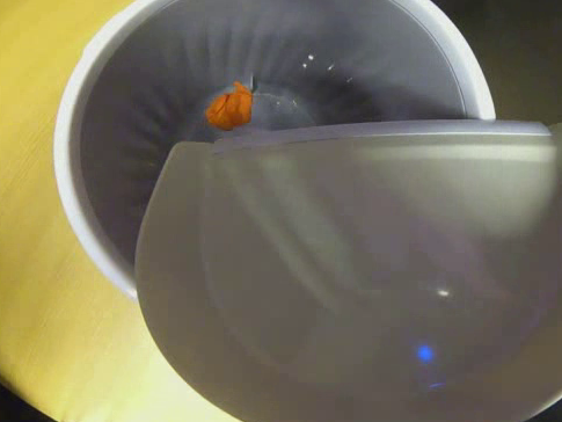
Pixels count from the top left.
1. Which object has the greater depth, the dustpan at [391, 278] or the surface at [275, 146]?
The surface at [275, 146]
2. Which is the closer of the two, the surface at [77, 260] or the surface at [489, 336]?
The surface at [489, 336]
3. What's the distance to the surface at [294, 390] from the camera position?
12.7 cm
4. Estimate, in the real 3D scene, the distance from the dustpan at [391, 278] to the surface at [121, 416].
48.1 cm
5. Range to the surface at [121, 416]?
41.2 cm
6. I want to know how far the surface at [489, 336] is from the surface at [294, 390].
8.2 cm
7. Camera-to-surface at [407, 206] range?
15.2 cm
